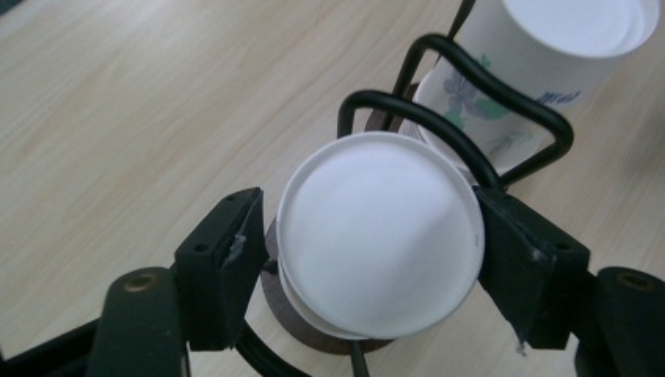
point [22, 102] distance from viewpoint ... 25.3 cm
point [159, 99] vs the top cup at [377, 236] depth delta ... 17.4 cm
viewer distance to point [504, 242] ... 7.9 cm
